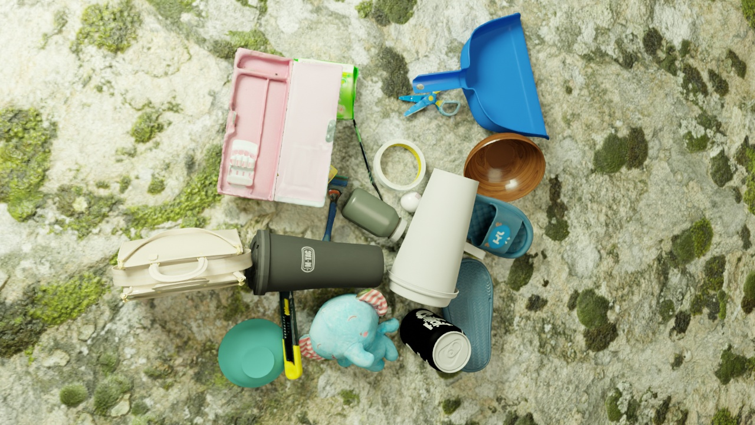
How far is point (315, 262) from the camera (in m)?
0.843
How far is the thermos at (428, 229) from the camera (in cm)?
94.4
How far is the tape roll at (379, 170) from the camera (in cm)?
96.8
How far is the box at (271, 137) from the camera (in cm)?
86.3
